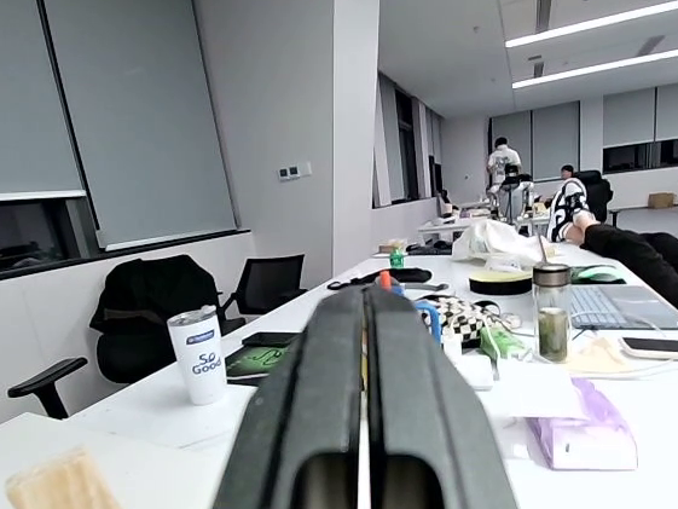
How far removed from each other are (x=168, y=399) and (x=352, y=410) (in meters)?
0.815

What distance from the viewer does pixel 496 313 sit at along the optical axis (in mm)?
904

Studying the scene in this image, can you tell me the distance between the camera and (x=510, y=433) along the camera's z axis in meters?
0.498

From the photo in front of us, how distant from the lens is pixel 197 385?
69.9cm

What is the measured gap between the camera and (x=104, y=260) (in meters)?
1.877

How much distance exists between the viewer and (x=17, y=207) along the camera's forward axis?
1.785m

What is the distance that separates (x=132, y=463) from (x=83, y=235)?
1765 millimetres

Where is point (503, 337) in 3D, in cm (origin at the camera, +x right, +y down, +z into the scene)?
(32.6, 16.5, 70.3)

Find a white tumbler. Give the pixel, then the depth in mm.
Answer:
[197, 356], 689 mm

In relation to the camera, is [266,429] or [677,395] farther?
[677,395]

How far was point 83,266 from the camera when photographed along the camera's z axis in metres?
1.785

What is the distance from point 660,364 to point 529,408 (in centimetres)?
37.0

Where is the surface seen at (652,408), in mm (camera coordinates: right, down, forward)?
(462, 226, 505)

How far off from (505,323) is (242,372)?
1.999ft

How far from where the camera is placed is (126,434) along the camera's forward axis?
2.076ft

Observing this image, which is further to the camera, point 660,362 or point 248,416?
point 660,362

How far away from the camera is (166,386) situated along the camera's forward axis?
2.645ft

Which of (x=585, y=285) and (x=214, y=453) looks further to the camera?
(x=585, y=285)
